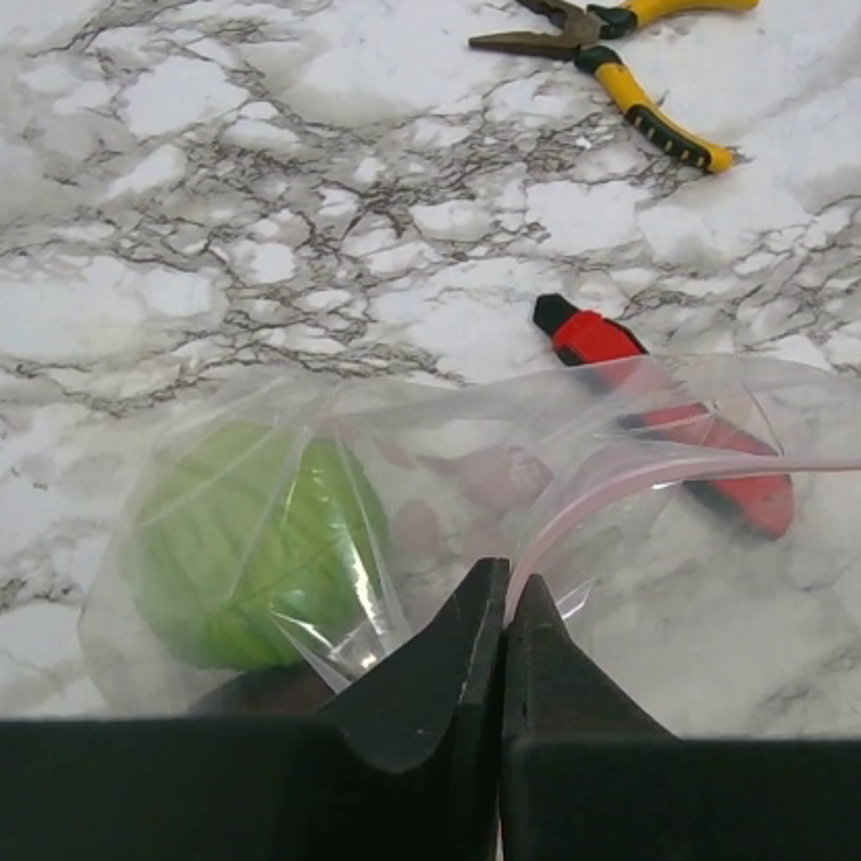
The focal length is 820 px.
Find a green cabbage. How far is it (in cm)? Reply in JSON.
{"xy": [250, 558], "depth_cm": 28.9}
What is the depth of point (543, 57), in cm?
42.8
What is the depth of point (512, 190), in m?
0.412
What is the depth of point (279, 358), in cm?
37.9
